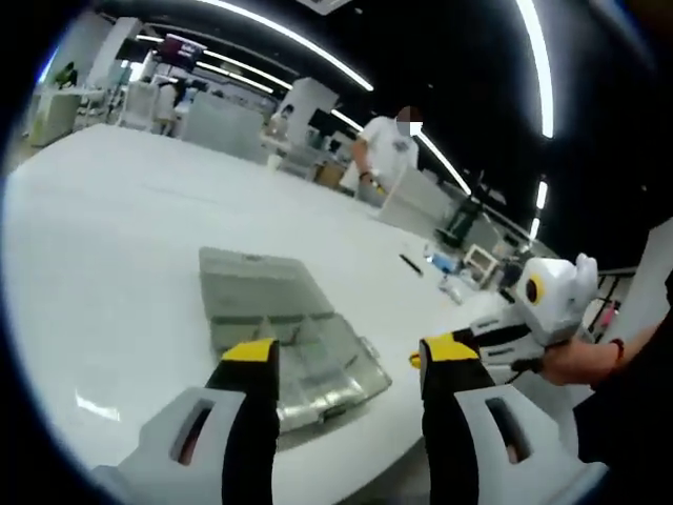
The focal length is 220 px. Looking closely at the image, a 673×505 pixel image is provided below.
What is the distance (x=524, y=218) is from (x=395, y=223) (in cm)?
492.2

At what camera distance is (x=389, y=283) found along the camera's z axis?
55.1 centimetres

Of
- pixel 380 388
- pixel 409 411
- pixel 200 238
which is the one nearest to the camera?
pixel 380 388

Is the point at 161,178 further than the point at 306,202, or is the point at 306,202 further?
the point at 306,202

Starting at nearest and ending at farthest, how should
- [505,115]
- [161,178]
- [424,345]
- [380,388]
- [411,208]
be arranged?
[424,345], [380,388], [161,178], [411,208], [505,115]

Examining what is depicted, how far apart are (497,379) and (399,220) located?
3.972ft

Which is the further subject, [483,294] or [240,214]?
[483,294]

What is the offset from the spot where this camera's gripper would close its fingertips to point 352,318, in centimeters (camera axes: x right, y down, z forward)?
(1.4, 7.2, 23.1)

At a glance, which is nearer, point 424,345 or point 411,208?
point 424,345

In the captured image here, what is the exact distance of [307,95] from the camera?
4.312m

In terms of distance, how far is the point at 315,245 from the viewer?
1.755ft

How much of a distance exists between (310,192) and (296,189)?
0.358ft

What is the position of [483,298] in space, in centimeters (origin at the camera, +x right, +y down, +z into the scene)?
(69.7, 27.6, 95.6)

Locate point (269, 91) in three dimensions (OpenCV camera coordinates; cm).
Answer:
(-176.8, -354.3, 406.1)

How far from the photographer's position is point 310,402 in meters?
0.146

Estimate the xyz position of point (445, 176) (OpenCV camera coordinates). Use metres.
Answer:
(2.474, -1.688, 4.994)

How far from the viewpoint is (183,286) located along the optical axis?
223 mm

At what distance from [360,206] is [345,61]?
331.9cm

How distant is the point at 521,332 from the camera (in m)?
0.161

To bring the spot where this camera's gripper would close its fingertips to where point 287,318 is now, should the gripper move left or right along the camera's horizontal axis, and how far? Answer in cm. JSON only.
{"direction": "left", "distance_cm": 6.2}

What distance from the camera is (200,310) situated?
0.211 meters

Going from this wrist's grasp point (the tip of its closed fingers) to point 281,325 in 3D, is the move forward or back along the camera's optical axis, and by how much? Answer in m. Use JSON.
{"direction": "forward", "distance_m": 0.104}

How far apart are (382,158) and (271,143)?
5.965 feet

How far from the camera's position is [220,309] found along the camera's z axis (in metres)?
0.189

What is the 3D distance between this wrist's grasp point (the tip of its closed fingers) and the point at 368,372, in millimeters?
123

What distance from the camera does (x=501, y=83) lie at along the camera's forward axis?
1634mm

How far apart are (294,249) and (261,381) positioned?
0.402m
